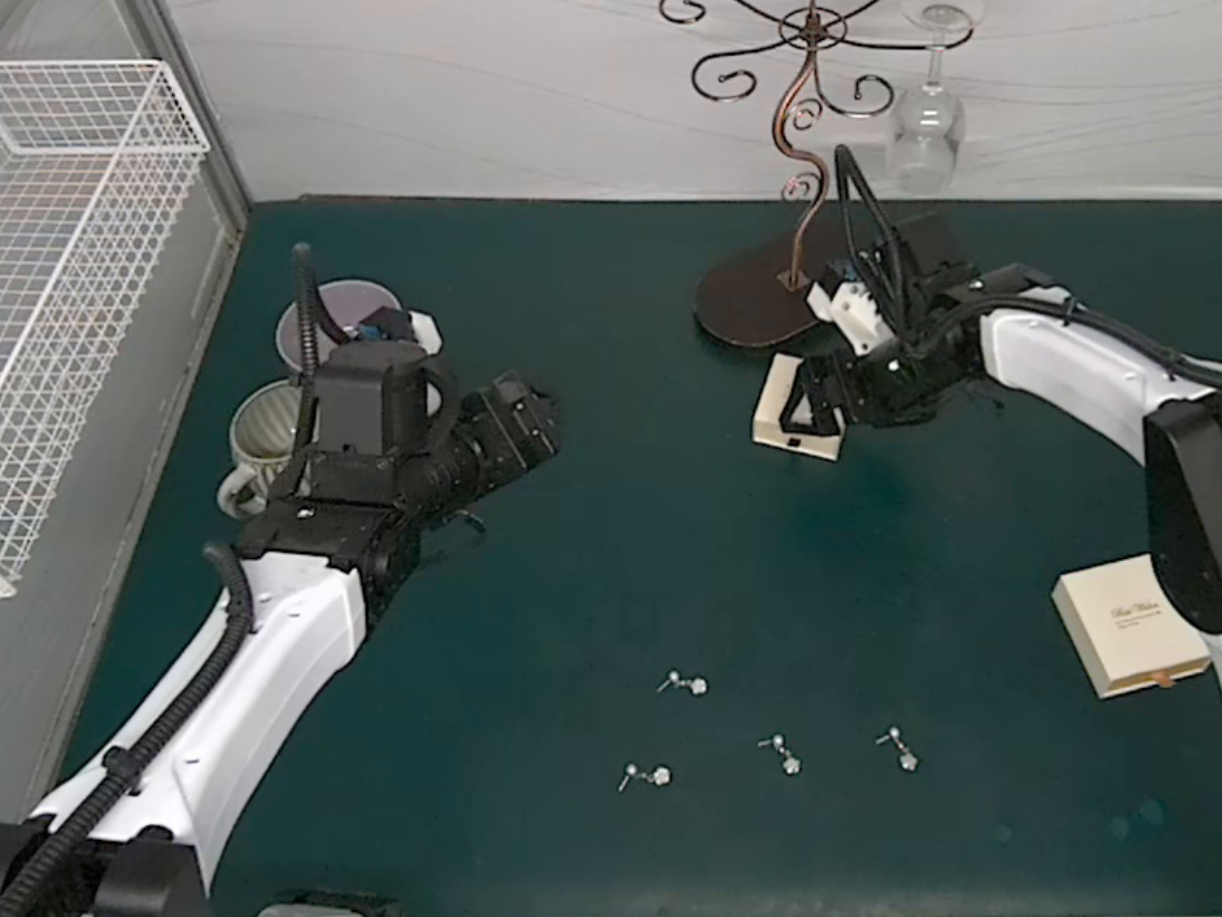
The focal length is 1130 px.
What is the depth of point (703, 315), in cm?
113.2
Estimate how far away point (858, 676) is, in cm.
90.4
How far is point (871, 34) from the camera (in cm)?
93.8
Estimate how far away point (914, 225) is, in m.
0.869
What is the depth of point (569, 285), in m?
1.104
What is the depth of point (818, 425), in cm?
93.2
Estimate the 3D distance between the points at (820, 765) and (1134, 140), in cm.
72.9
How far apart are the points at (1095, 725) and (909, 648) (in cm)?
15.6
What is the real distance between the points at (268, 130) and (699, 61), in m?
0.541
